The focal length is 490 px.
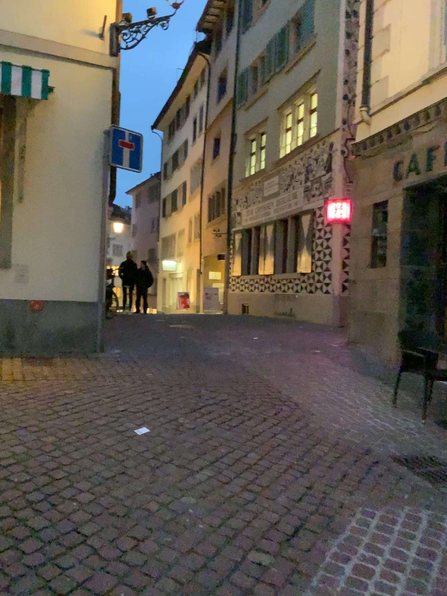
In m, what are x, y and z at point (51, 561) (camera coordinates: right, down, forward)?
(-0.74, 1.17, 2.14)

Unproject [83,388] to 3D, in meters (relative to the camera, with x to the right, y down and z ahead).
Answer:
(-1.33, 0.93, 4.72)

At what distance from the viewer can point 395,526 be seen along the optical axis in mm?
2717

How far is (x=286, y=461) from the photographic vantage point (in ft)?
11.4

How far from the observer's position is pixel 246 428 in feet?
13.4

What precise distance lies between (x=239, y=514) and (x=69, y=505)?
91 cm

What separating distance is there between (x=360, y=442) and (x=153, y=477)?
1855 millimetres

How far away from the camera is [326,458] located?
11.9 feet

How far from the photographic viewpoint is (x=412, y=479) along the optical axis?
3406 millimetres

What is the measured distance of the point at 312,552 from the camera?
2408 mm

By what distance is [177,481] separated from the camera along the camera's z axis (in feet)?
9.83

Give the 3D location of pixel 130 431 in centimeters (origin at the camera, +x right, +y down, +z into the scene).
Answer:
(-70, 105, 374)

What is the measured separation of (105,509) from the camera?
259cm

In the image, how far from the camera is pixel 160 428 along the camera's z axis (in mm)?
3875
